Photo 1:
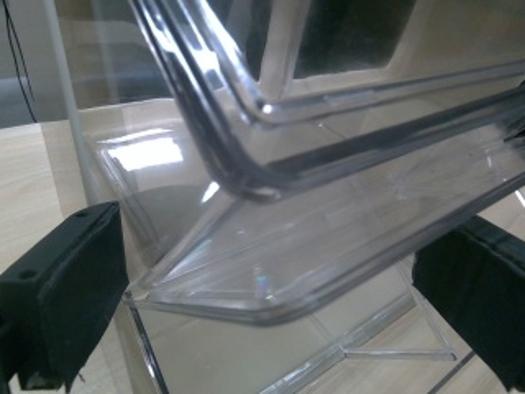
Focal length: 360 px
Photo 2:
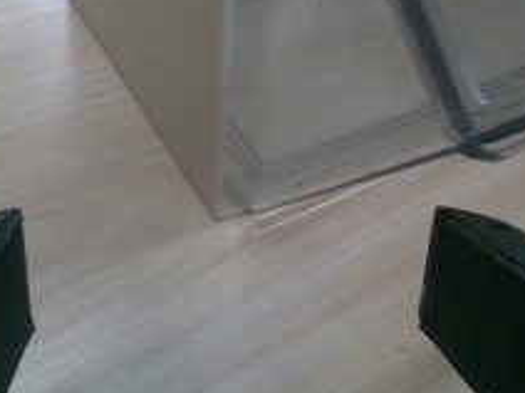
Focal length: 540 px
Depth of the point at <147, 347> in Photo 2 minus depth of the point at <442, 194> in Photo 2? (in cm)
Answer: -5.6
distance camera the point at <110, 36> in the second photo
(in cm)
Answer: 18.5
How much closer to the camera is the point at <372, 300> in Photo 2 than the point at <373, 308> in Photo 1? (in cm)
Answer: 11.9
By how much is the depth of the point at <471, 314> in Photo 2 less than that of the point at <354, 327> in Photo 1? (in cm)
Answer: 17.1
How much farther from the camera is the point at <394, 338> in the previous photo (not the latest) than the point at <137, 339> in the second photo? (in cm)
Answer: 12.7
